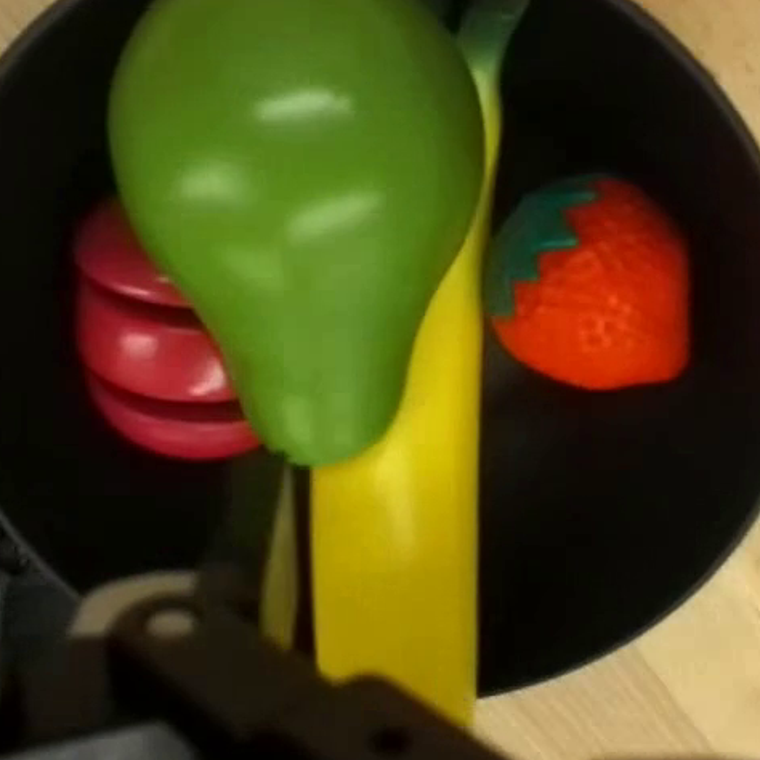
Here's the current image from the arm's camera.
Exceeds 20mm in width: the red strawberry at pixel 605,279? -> Yes.
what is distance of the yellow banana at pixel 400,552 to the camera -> I'd estimate 25.1cm.
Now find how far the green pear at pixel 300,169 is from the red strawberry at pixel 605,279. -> They're about 7.6cm apart.
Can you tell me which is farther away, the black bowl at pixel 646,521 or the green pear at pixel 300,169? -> It's the black bowl.
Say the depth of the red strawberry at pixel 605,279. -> About 23.8cm.
